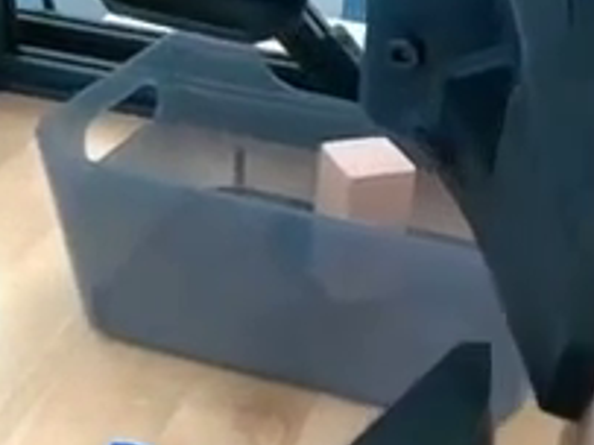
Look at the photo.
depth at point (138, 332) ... 14.7 inches
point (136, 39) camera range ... 22.5 inches
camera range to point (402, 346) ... 12.9 inches
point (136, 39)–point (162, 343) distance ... 9.9 inches
